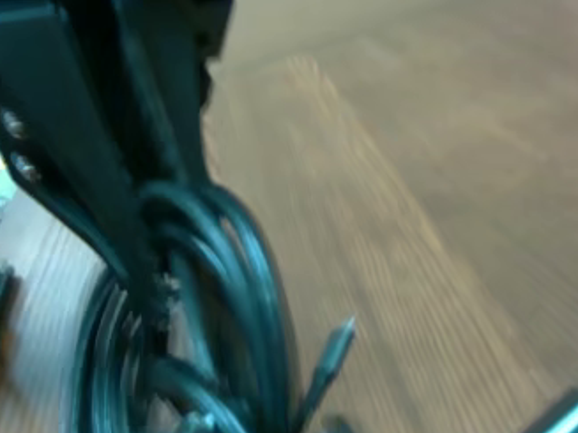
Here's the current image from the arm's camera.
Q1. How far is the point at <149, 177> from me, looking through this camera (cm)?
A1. 14.2 centimeters.

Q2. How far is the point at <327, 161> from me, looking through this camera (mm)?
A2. 585 millimeters.

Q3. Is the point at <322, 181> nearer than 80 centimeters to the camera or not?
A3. Yes.

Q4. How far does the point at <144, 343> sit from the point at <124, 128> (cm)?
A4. 5.9 centimeters.

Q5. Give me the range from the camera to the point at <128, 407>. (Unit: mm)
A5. 156 millimeters.

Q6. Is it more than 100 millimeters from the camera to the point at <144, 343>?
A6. Yes.

